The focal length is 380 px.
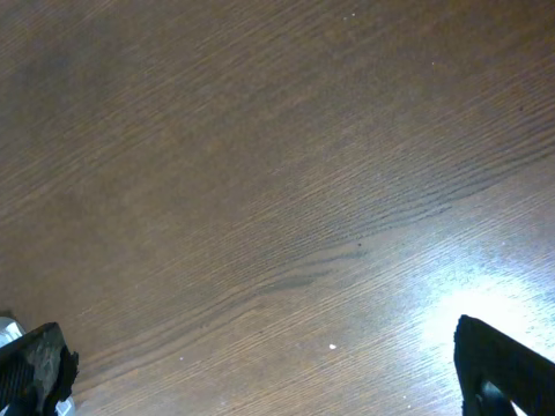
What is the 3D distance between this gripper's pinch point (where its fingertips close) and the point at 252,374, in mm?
257

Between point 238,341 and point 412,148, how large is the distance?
0.21 meters

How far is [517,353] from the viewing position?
0.08m

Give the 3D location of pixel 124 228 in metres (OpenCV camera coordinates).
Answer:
(-0.130, 0.017, 0.308)

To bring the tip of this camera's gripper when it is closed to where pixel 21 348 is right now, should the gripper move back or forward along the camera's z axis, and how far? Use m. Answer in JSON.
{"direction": "back", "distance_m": 0.021}

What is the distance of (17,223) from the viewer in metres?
0.30

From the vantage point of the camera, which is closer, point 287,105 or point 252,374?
point 287,105

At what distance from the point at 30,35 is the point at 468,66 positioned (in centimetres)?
34.9

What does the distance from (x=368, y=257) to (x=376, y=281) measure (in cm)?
2.2

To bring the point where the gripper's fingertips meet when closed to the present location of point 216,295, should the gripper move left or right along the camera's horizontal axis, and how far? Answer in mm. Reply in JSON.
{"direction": "left", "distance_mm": 44}

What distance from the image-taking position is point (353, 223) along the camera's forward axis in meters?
0.31

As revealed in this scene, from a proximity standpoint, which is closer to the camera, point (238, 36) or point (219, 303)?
point (238, 36)

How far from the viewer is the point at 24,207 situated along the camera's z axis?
0.30 meters

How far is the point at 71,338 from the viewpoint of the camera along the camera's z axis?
31.8cm

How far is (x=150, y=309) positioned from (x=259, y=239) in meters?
0.11

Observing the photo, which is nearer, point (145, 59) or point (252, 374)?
point (145, 59)

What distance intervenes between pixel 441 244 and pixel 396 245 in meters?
0.04

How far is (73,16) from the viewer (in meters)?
0.29

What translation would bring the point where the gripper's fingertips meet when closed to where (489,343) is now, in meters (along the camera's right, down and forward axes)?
(0.054, -0.005, -0.011)

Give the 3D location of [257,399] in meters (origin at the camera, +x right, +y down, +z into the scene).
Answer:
(-0.018, 0.169, 0.329)

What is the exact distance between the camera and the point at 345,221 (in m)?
0.31

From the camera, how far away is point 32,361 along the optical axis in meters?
0.07

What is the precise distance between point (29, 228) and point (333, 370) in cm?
29.0

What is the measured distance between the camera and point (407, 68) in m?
0.30

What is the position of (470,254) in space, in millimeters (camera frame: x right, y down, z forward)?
(155, 38, 317)
